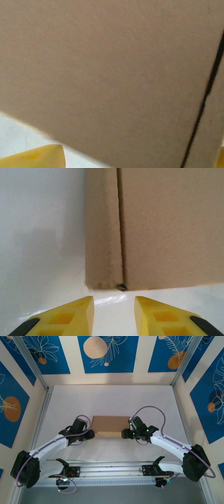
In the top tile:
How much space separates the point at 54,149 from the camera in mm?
89

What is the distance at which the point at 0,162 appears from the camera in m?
0.08

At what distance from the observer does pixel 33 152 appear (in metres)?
0.09

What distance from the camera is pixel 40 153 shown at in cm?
8.6

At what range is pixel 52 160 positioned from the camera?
0.09 meters
